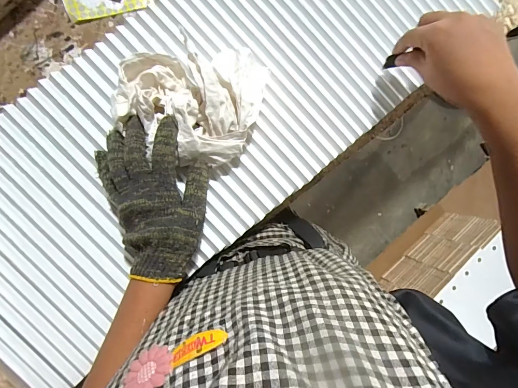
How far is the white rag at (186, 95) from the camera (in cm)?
35.7
